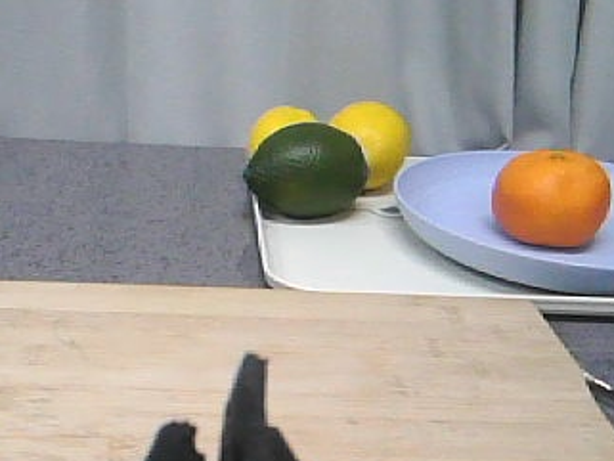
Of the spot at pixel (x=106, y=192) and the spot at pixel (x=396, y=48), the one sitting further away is the spot at pixel (x=396, y=48).
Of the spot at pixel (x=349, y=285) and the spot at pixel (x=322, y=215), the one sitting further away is the spot at pixel (x=322, y=215).
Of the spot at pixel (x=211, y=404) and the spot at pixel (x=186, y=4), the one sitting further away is the spot at pixel (x=186, y=4).
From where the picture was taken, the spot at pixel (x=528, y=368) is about 0.478 meters away.
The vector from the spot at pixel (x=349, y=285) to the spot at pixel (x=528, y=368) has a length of 0.141 meters.
